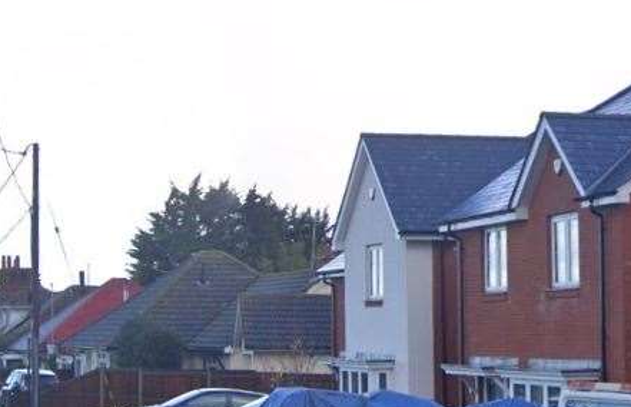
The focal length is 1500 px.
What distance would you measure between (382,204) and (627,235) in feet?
31.8

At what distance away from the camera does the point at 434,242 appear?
31.1 meters

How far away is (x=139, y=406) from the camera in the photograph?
43658 mm

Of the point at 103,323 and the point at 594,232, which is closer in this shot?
the point at 594,232

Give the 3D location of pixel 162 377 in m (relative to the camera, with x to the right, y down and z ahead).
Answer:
(-4.57, 5.19, 44.42)

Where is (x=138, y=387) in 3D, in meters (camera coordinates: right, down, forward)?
(-5.30, 5.49, 44.45)

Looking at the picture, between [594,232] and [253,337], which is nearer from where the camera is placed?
[594,232]

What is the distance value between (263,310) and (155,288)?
1182 cm

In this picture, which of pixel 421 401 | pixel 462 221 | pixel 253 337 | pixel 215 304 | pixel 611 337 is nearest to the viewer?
pixel 421 401

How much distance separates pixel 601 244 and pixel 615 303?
1.01m

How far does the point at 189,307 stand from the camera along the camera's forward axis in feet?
181

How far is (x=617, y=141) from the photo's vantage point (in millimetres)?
24911

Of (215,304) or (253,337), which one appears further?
(215,304)

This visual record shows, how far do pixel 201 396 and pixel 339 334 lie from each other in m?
5.76

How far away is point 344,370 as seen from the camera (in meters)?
34.4

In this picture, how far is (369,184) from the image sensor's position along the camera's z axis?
3325 centimetres

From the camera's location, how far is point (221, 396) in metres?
33.2

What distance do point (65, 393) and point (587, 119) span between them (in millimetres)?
25286

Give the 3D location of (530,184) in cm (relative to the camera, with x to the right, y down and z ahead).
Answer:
(375, -33, 2638)

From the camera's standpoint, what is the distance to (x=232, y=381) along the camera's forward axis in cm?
4294

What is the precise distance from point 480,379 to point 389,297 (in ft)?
13.0

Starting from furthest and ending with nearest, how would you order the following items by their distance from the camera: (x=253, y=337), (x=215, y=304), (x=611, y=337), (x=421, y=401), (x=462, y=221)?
(x=215, y=304) → (x=253, y=337) → (x=462, y=221) → (x=611, y=337) → (x=421, y=401)

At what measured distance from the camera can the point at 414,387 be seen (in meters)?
31.2
